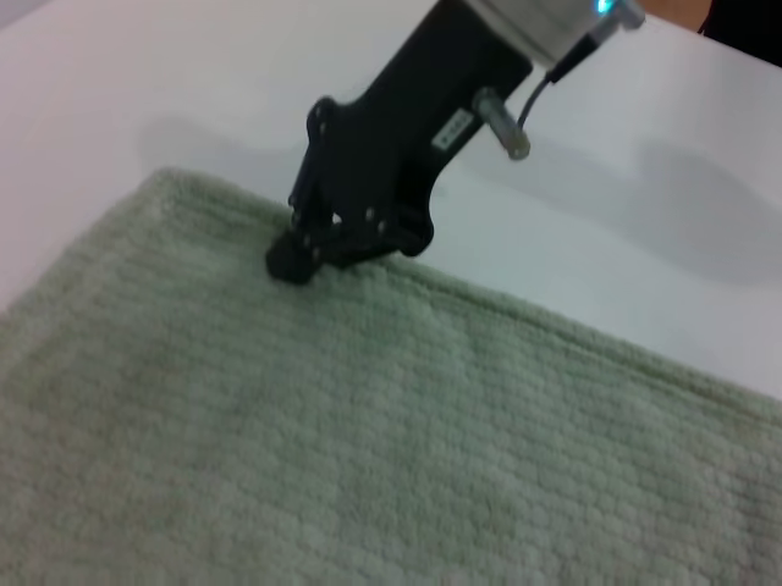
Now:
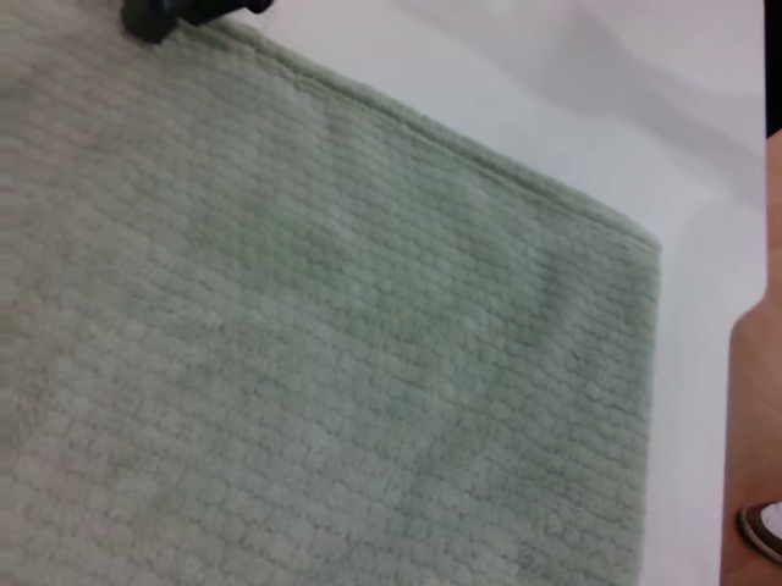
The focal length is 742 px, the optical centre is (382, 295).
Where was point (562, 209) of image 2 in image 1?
[750, 419]
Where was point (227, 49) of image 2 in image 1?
[358, 272]
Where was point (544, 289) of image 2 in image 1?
[748, 529]
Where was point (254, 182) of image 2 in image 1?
[403, 429]
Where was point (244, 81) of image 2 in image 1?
[380, 307]
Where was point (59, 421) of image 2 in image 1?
out of view
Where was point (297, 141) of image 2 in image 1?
[442, 370]
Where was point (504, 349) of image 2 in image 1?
out of view
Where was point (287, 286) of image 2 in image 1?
[454, 562]
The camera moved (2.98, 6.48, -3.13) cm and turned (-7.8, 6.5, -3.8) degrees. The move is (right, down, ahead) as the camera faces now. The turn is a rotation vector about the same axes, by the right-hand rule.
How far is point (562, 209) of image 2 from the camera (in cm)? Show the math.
Same point in image 1: (750, 419)
Lens distortion: small
With the camera's turn undone = (750, 419) rotated by (7.8, -6.5, 3.8) degrees = (641, 333)
Parallax in y = 333 - 209 = 124 px
Pixels from centre = 333 - 295 = 38 px
Depth = (focal length * move down - pixels from centre * move ahead) / parallax = (742 * 6.48 - 38 * (-3.13)) / 124 = (4808.16 - (-118.94)) / 124 = 4927.1 / 124 = 39.7 cm
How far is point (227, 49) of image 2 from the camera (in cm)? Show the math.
Same point in image 1: (358, 272)
Lens distortion: small
With the camera's turn undone = (358, 272) rotated by (7.8, -6.5, 3.8) degrees = (277, 165)
Parallax in y = 165 - 49 = 116 px
Pixels from centre = 165 - 295 = -130 px
Depth = (focal length * move down - pixels from centre * move ahead) / parallax = (742 * 6.48 - (-130) * (-3.13)) / 116 = (4808.16 - 406.9) / 116 = 4401.26 / 116 = 37.9 cm
